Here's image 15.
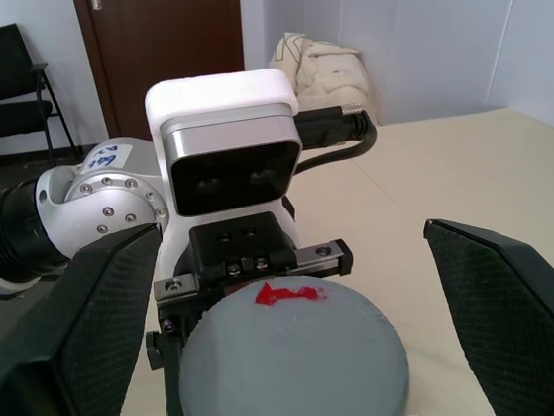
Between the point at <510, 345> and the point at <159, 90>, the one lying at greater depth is the point at <159, 90>.
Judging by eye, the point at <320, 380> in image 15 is 7.4 cm from the camera.
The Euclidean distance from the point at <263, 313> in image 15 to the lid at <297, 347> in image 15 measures 1.1 cm.
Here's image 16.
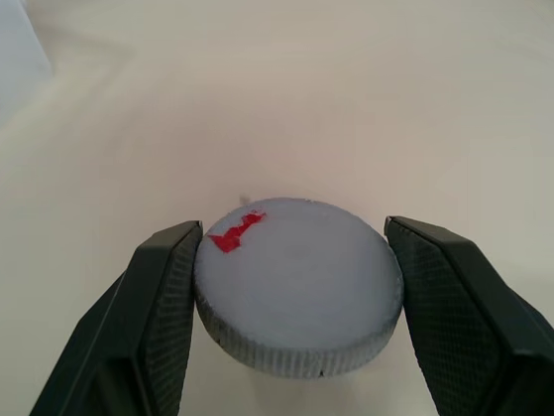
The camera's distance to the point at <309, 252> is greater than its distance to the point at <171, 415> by 2.2 cm.
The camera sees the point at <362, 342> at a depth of 7.5 cm.
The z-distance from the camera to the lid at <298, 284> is 8.2 cm.
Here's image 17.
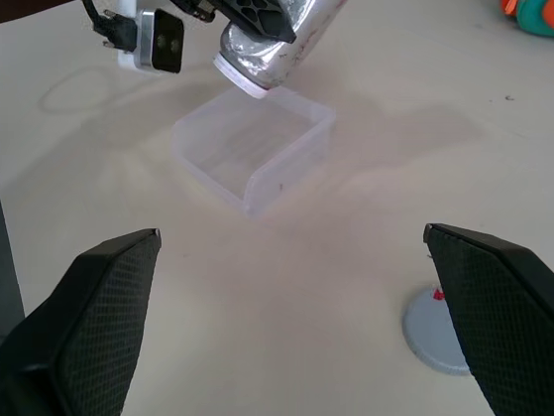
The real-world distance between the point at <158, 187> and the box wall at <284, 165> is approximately 11.3 cm.
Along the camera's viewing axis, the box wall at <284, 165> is 31.3 cm out.
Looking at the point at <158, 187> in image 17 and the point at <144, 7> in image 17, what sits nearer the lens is the point at <144, 7> in image 17.
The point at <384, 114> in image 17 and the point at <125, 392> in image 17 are 34.5 cm apart.
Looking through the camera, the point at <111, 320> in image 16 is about 6.1 cm away.
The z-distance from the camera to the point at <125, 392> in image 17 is 7.6 cm.
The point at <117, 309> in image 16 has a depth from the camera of 6.2 cm.
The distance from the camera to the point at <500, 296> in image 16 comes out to 6.4 cm.
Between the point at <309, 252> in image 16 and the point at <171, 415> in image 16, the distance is 4.3 cm.
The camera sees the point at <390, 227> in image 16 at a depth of 9.5 cm.
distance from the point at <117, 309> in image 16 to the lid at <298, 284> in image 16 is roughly 3.6 cm
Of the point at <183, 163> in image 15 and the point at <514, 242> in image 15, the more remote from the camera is the point at <183, 163> in image 15.
